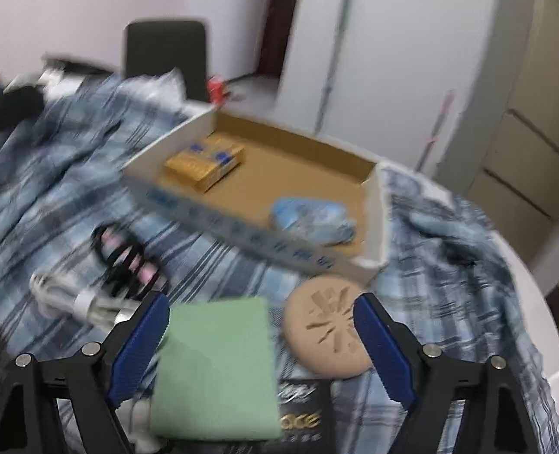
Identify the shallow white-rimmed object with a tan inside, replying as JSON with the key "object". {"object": "tray"}
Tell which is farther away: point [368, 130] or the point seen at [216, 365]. point [368, 130]
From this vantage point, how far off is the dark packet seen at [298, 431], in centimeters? 11.3
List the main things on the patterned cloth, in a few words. white-rimmed tray, green rectangular object, round tan object, dark packet, small loose items
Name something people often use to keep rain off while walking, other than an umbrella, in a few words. a raincoat
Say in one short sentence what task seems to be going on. The gripper seems to be picking up items from the table, perhaps to put them in the tray.
